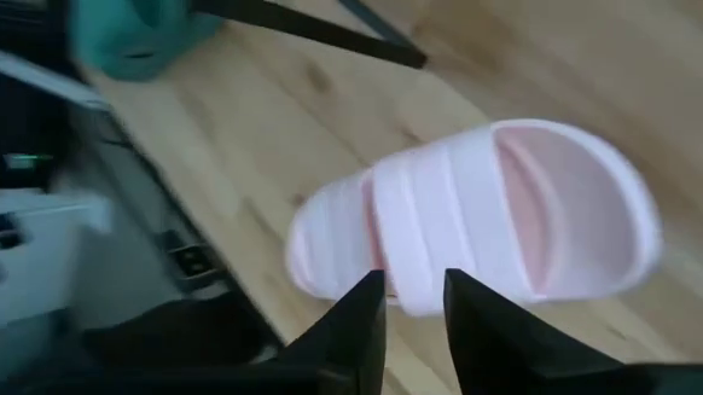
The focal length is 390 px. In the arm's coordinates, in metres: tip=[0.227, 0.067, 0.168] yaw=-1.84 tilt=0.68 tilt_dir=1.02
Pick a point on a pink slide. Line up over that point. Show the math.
Pink slide: pixel (480, 218)
Going straight down, the gripper lands at: (547, 219)
Error right in the image ≈ -0.024 m
Error up in the image ≈ 0.003 m
Image right, in the arm's axes = (cos(yaw), sin(yaw)) = (cos(-1.84), sin(-1.84)) = (-0.266, -0.964)
Image up, in the arm's axes = (-sin(yaw), cos(yaw)) = (0.964, -0.266)
Move = error right × image right + error up × image up = -0.024 × (-0.266, -0.964) + 0.003 × (0.964, -0.266) = (0.009, 0.022) m
New position = tip + move = (0.227, 0.067) + (0.009, 0.022) = (0.236, 0.089) m
Length of the move = √(0.009² + 0.022²) = 0.024 m
Lined up to begin with (within 0.02 m)? 0.024 ≥ 0.02, so no
